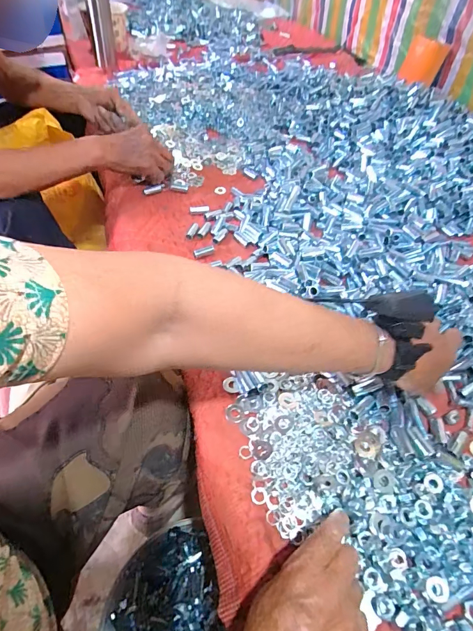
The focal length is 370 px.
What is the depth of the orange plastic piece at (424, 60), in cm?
101.5
